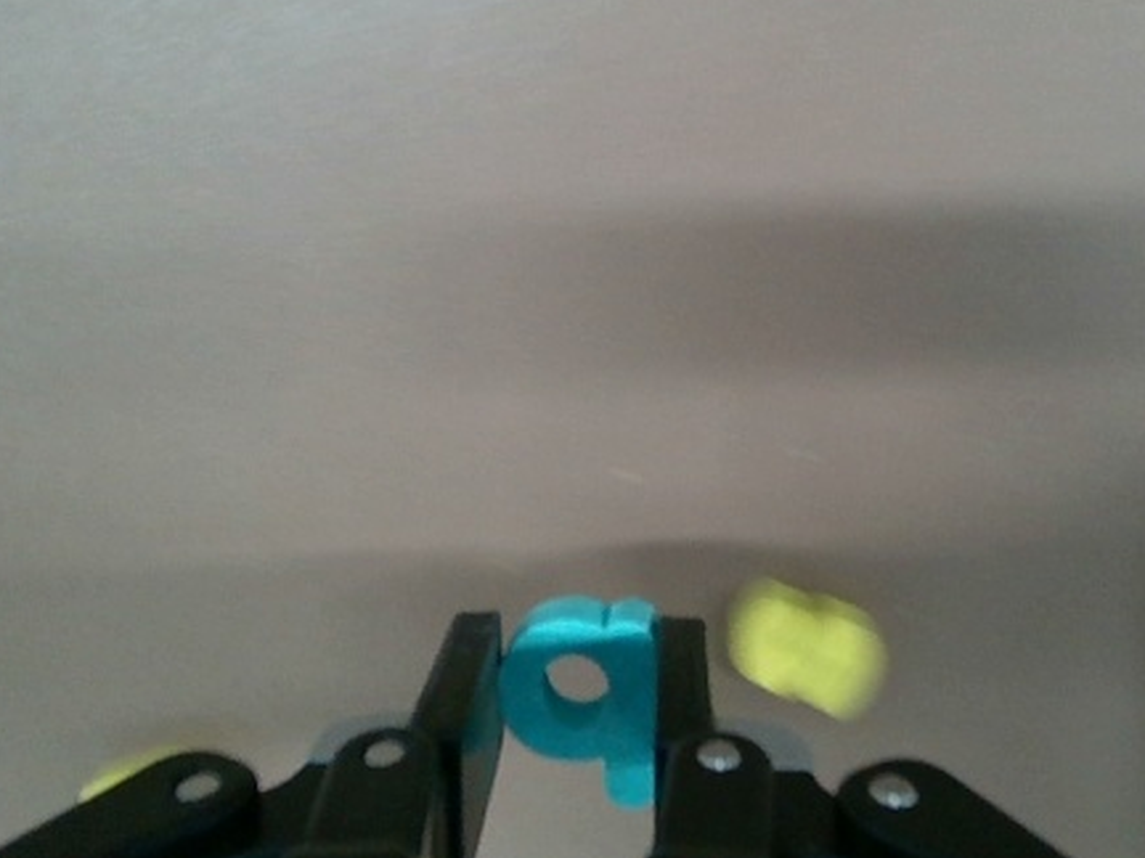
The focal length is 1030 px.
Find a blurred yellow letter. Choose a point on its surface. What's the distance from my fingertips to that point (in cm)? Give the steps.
Where the fingertips would meet: at (583, 681), depth ≈ 16.4 cm
Blurred yellow letter: at (807, 644), depth ≈ 20.0 cm
Forward = object depth - fingertip depth = 20.0 - 16.4 = 3.6 cm
Right of the fingertips ≈ 4.1 cm
Down from the fingertips ≈ 0.6 cm
Total distance = sqrt(forward^2 + right^2 + down^2) = sqrt(3.6^2 + 4.1^2 + 0.6^2) = 5.5 cm
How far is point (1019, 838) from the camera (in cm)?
10.2
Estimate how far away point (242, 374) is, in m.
0.20
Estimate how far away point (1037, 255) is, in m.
0.19
